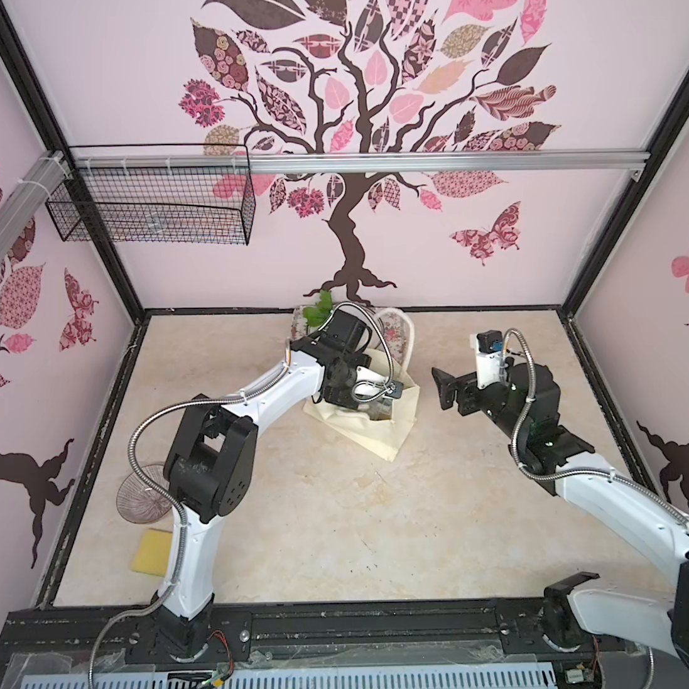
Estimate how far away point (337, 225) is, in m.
1.096
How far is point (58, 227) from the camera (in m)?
0.860
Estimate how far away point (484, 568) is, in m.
0.824
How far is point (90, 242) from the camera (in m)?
1.032
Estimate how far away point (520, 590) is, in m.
0.801
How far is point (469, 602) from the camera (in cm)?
78.6
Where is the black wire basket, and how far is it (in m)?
(176, 193), 1.084 m
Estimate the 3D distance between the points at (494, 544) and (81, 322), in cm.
97.4
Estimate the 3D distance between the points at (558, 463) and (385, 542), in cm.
38.9
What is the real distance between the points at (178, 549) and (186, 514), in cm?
6.2
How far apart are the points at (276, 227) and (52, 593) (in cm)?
86.5
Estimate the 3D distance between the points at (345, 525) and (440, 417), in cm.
31.8
